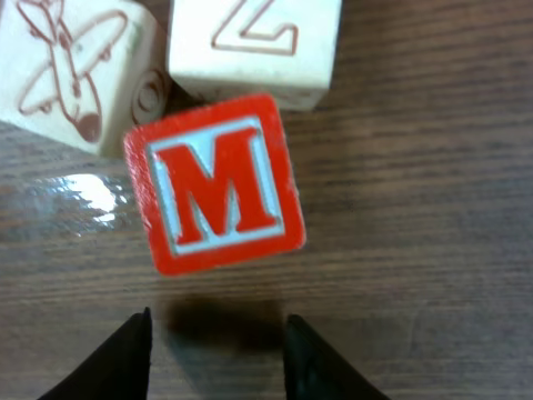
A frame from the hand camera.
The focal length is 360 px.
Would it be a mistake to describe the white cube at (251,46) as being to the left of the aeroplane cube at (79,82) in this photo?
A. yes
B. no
A
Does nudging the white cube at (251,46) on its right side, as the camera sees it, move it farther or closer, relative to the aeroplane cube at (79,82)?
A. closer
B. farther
A
